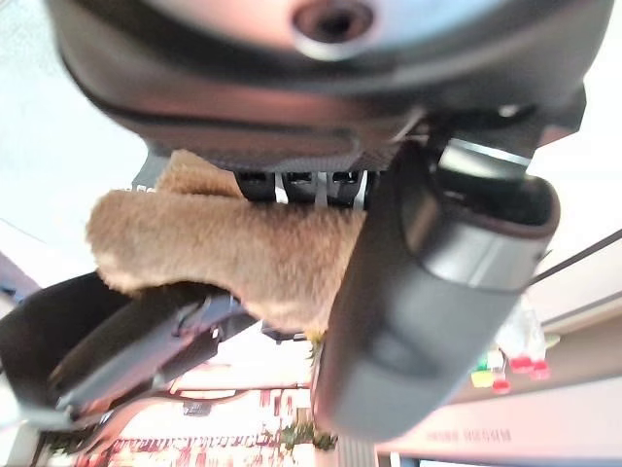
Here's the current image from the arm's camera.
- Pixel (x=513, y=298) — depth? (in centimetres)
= 7
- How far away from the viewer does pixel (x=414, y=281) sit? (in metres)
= 0.06
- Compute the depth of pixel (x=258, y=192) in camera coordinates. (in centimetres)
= 12
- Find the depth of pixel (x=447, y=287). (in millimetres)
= 61
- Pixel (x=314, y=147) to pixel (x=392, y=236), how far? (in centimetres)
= 3
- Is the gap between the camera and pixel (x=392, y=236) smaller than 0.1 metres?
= yes
